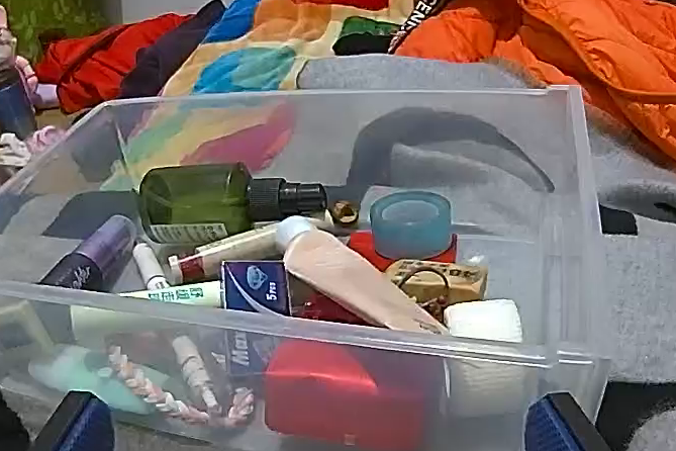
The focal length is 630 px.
[request] On the horizontal interval spanning the centers of the beige tube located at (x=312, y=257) and the green bottle located at (x=200, y=202), which end, left or right, is the green bottle located at (x=200, y=202) at?
[reply] left
[request] If the green bottle located at (x=200, y=202) is pushed straight away from the beige tube, which way does the green bottle located at (x=200, y=202) slide in the image, left or right?
[reply] left
